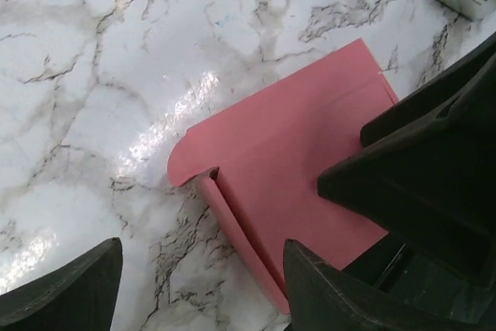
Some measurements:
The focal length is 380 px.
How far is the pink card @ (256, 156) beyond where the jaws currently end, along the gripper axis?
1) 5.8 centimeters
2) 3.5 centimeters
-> 1)
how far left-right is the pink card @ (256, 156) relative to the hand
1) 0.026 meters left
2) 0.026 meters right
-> 2)
